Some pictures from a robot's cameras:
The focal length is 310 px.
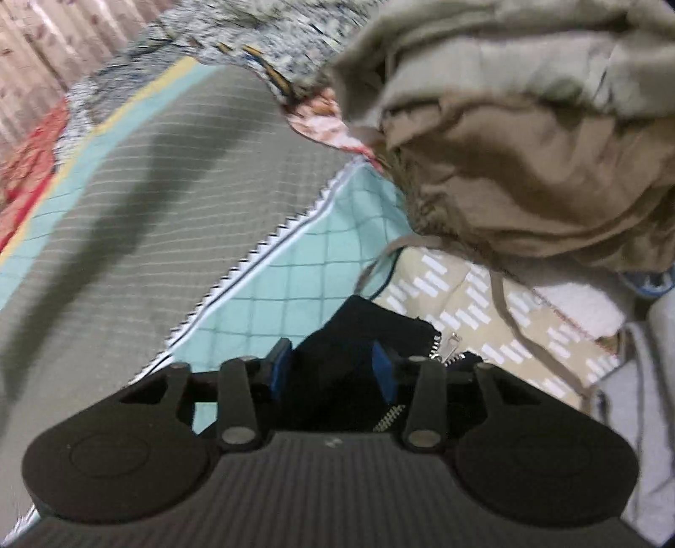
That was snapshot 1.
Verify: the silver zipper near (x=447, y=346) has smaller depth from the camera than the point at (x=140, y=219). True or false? True
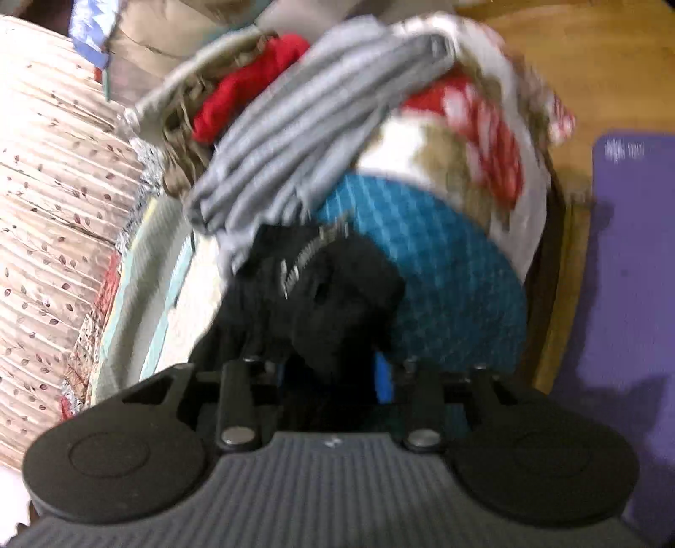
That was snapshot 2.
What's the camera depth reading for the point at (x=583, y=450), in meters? The range from the camera to the point at (x=583, y=450) is 0.04 meters.
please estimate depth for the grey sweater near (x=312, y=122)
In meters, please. The grey sweater near (x=312, y=122) has a depth from the camera of 0.22 meters.
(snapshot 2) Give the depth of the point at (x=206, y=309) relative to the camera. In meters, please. The range from the camera to the point at (x=206, y=309) is 0.34 meters.
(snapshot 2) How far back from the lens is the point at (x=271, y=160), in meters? From where the picture was taken, the point at (x=271, y=160) is about 0.24 meters away.
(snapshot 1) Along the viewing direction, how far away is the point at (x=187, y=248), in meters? The estimated depth of the point at (x=187, y=248) from the camera is 0.25 meters.
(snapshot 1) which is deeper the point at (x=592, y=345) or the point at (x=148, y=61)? Ranking the point at (x=592, y=345) and the point at (x=148, y=61) by depth, the farther comes out as the point at (x=148, y=61).
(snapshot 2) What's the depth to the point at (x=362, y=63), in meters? The point at (x=362, y=63) lies at roughly 0.21 meters from the camera.
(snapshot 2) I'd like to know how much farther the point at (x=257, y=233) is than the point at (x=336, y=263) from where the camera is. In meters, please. How much farther the point at (x=257, y=233) is than the point at (x=336, y=263) from the camera: 0.05 meters.
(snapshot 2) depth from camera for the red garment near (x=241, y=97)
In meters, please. The photo places the red garment near (x=241, y=97) at a depth of 0.36 meters.
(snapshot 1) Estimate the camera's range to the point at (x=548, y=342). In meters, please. The camera is separated from the point at (x=548, y=342) by 0.14 meters.
